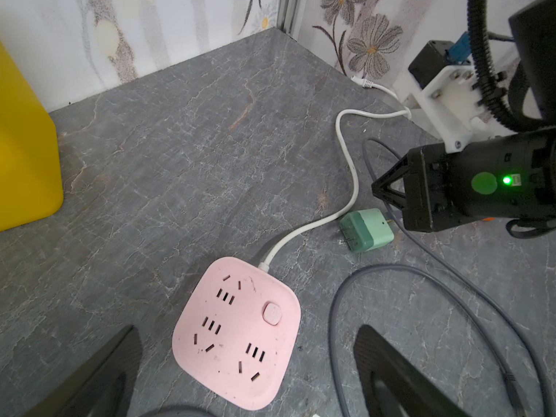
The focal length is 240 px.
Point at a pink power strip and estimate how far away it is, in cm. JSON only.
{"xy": [235, 333], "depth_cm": 20.8}
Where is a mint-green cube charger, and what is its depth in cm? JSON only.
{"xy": [366, 230], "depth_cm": 26.8}
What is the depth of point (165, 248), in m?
0.27
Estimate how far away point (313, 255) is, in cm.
28.3
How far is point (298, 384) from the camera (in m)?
0.22
